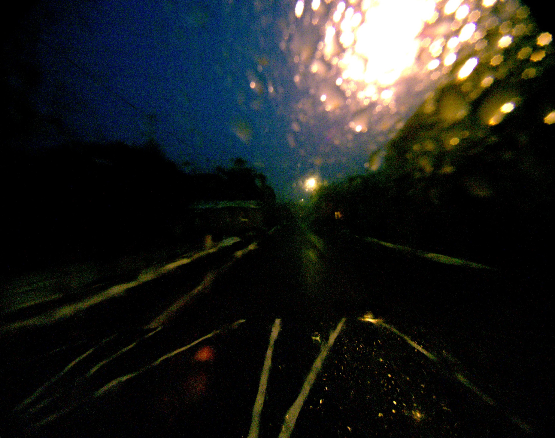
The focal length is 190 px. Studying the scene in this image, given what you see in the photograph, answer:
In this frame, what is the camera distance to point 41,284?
14.0ft

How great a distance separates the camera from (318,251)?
30.0 feet

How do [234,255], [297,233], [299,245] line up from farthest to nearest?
1. [297,233]
2. [299,245]
3. [234,255]

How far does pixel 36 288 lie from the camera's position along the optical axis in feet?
13.2

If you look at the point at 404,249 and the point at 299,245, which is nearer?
the point at 404,249

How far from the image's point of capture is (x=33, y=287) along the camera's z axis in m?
4.04

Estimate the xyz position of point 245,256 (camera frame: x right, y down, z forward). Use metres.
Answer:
(-1.51, 1.57, 8.78)

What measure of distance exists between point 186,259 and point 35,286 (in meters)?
3.44

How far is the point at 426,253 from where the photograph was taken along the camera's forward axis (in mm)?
7819

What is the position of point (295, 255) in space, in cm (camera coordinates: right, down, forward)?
(73, 149, 854)

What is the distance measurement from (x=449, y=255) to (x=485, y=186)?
137 inches

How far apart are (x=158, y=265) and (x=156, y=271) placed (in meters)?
0.50

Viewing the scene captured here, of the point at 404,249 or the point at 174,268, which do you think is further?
the point at 404,249

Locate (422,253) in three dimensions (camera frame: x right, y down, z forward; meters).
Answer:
(5.86, 1.31, 7.93)

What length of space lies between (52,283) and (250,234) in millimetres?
15507

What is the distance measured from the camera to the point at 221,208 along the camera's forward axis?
66.3 feet

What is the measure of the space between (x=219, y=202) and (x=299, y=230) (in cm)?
975

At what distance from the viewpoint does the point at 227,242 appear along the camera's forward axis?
14.6m

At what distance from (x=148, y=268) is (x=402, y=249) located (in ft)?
32.9

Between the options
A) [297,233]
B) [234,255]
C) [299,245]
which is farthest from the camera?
[297,233]

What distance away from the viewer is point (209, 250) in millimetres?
9082

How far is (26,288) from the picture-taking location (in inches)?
162
